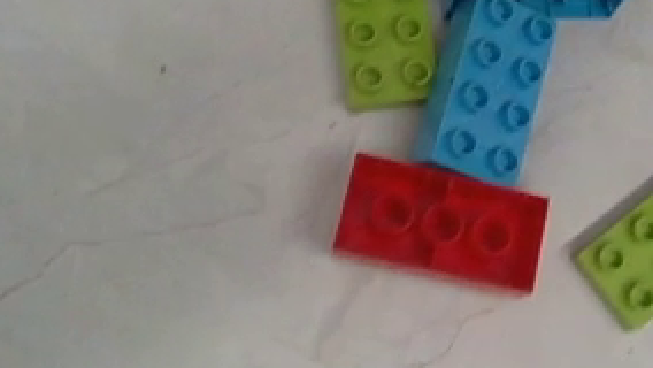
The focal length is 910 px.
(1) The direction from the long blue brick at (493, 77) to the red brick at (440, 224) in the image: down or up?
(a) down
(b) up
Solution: (a)
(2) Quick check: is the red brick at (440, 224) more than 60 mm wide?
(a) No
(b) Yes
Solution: (a)
